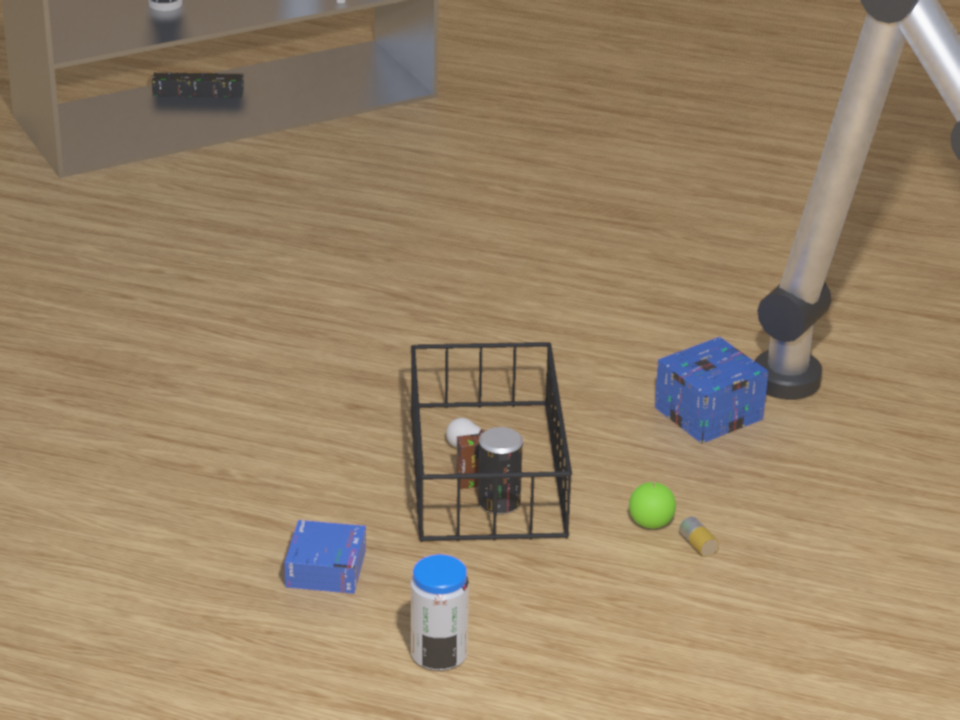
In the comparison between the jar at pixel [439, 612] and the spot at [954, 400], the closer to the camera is the jar at pixel [439, 612].
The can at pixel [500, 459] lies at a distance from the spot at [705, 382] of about 0.40m.
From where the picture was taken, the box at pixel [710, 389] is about 3.65m away.
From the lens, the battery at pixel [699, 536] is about 3.44m away.
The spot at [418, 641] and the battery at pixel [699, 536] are 0.49m apart.
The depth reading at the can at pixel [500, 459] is 3.46m.
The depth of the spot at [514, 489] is 3.50m.
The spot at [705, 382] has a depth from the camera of 3.67m.
